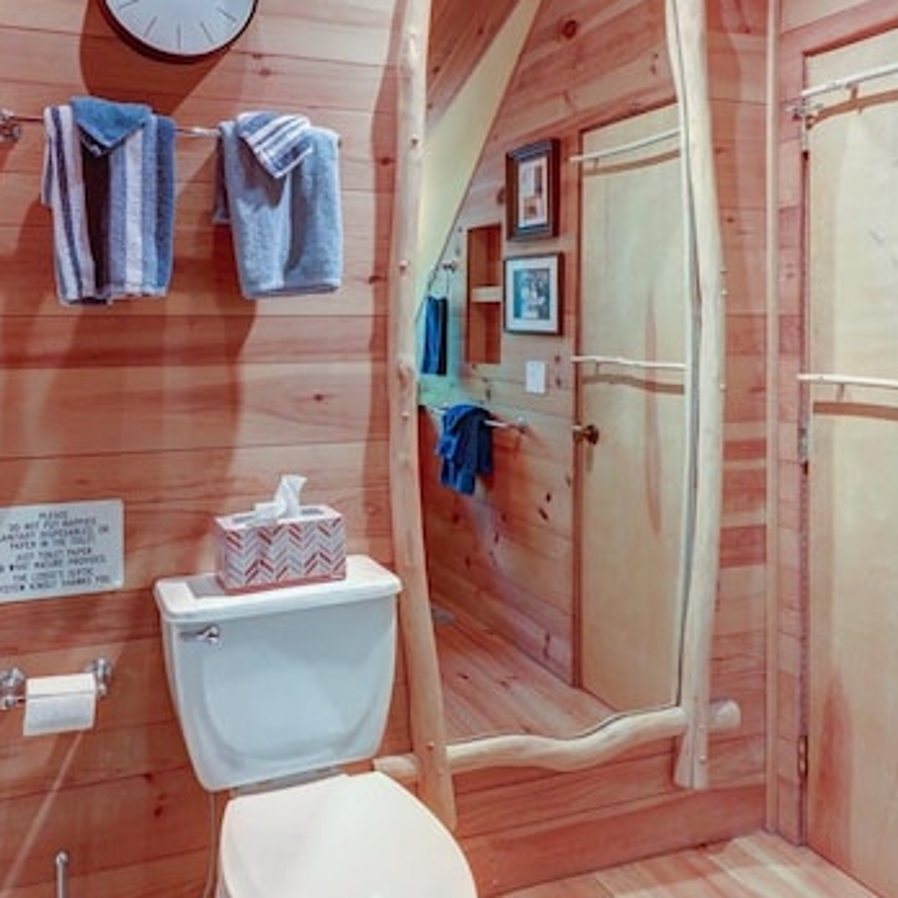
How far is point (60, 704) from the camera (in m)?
1.452
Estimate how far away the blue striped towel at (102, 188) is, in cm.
144.0
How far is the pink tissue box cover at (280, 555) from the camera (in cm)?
153.8
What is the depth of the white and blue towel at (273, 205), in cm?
155.5
